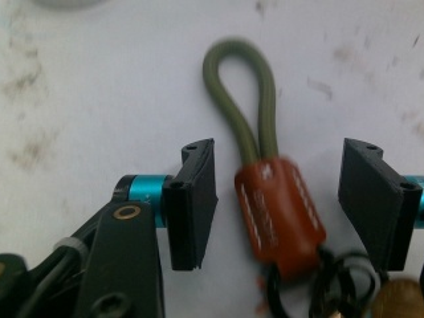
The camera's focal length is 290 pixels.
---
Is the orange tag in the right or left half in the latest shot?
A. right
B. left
A. right
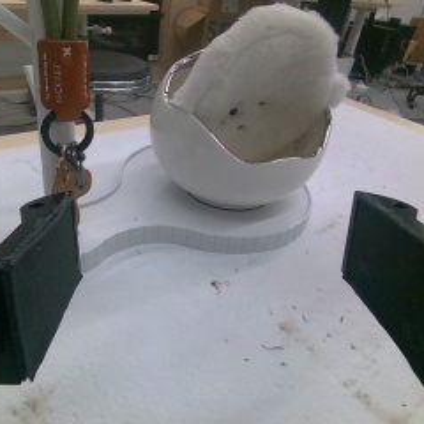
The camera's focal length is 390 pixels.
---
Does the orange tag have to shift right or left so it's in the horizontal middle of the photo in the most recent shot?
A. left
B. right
B. right
